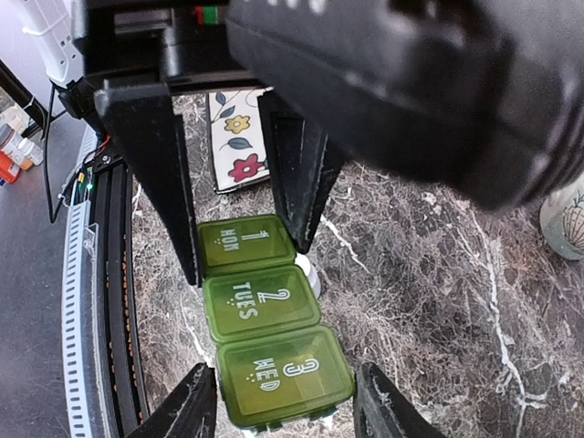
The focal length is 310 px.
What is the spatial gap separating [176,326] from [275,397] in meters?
0.24

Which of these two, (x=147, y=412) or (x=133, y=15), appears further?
(x=147, y=412)

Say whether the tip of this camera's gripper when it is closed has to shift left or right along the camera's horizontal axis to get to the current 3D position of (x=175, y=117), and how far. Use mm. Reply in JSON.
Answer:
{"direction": "left", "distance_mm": 29}

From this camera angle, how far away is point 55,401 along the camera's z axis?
26.7 centimetres

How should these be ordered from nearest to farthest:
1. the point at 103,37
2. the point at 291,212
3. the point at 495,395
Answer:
the point at 103,37, the point at 291,212, the point at 495,395

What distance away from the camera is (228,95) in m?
0.42

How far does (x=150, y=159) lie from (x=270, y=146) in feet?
0.23

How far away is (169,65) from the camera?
0.07 metres

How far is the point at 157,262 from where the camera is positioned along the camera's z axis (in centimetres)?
32.8

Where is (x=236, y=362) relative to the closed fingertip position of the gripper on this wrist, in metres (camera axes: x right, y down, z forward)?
(-0.014, -0.009, -0.006)

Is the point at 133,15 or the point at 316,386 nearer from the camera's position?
the point at 133,15

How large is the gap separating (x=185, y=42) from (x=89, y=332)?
0.35 m

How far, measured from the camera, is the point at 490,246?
249mm

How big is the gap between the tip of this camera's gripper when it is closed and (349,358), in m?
0.17

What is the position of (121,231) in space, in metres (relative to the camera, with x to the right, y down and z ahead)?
(-0.206, 0.015, 0.363)

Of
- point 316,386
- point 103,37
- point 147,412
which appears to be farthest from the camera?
point 147,412

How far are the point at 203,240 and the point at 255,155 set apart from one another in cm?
24.0

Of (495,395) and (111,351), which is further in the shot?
(111,351)

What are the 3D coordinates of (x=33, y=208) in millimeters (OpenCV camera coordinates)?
(-456, -21, 445)

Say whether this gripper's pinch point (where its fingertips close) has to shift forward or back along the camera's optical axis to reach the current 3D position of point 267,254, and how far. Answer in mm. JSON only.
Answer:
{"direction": "forward", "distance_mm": 31}

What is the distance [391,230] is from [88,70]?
269 millimetres

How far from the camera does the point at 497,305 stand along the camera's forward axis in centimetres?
22.4

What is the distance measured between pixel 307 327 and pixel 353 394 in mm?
28

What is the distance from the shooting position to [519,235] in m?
0.24

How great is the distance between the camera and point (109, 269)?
339 mm

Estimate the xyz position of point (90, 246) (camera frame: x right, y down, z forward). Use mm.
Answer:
(-255, 36, 361)

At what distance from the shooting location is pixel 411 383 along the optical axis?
0.22 m
